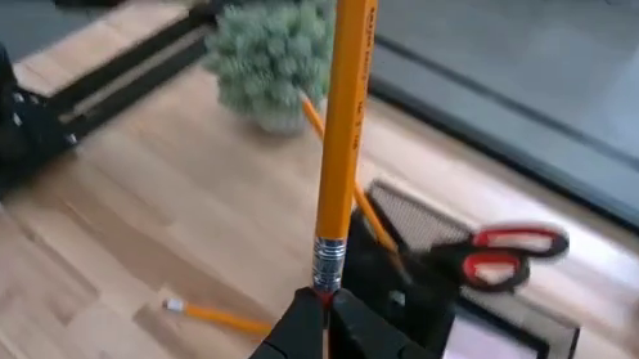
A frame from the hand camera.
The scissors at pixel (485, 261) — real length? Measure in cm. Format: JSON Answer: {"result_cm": 9.0}
